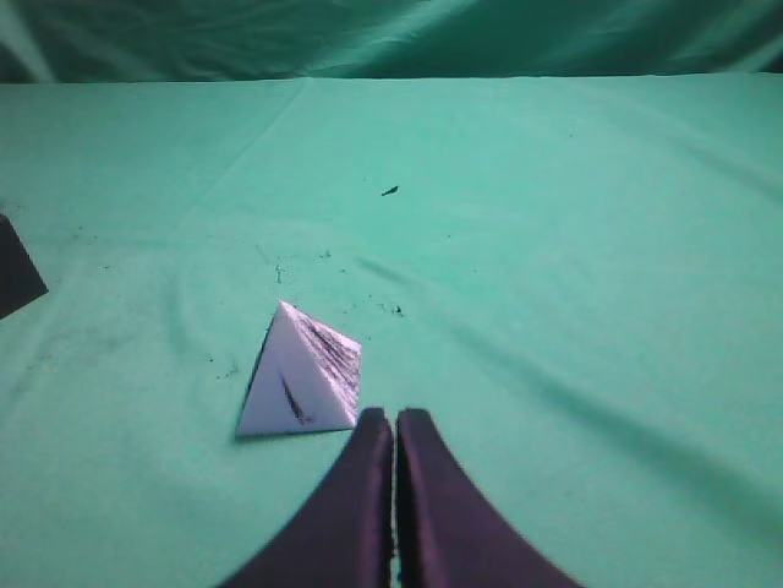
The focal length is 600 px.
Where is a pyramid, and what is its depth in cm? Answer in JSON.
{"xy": [302, 374], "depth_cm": 28.5}
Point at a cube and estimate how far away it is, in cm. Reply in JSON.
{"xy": [15, 271], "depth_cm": 38.7}
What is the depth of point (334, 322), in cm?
34.9
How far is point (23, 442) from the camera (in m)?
0.307
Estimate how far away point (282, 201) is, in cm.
47.3
